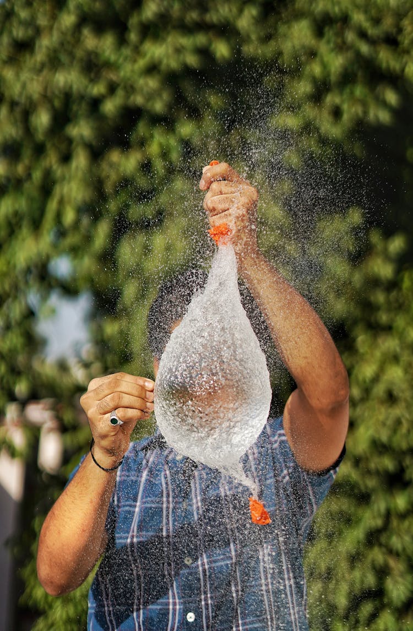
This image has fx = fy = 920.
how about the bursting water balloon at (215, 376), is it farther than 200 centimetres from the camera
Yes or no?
no

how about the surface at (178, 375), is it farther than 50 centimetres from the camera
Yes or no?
yes

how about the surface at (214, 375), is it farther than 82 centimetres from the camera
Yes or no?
yes

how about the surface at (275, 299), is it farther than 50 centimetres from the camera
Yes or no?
yes

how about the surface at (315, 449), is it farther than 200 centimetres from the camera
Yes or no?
no

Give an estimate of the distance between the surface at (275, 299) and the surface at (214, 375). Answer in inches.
around 5.5 inches

